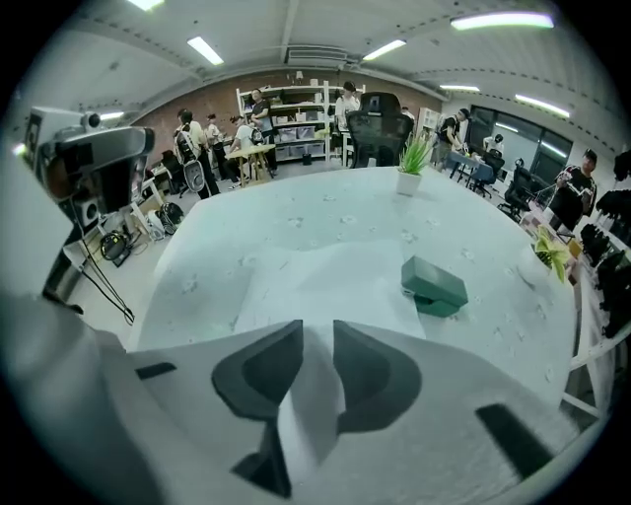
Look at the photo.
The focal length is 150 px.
Between the point at (317, 160) and the point @ (434, 285), how far is it? A rough figure will do. -> roughly 450 cm
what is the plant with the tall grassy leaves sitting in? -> a small white pot
Estimate depth: the point at (445, 169). A rough figure will do. -> Approximately 243 cm.
Can you measure the point at (296, 111) to the point at (358, 272)? A rough figure will do. -> Around 444 cm.
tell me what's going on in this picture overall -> it's a wide fisheye view of a busy workshop or lab-style room, seen from just behind a gripper with two dark fingers. a pale table fills the middle, and people are standing or working around the room behind it. there are shelves along the back wall and bright strip lights on the ceiling.
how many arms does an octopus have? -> an octopus has eight arms.
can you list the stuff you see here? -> there's a white table, potted plants, a green box-like object, office chairs, shelves, ceiling lights, several people and the dark gripper fingers.
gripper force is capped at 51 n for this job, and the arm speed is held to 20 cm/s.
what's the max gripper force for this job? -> the gripper force is capped at 51 n.
What distance separates the point @ (434, 285) from the camera? A rough figure will do. -> Approximately 9 cm.
